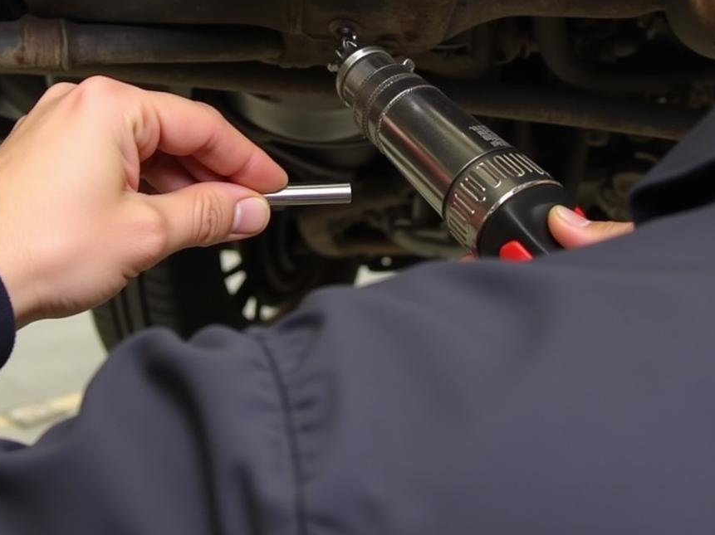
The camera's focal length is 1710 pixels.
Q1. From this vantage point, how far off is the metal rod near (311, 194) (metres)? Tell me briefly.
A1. The metal rod near (311, 194) is at a depth of 0.801 m.

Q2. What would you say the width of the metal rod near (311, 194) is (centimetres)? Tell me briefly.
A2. Measured across, the metal rod near (311, 194) comes to 0.9 cm.

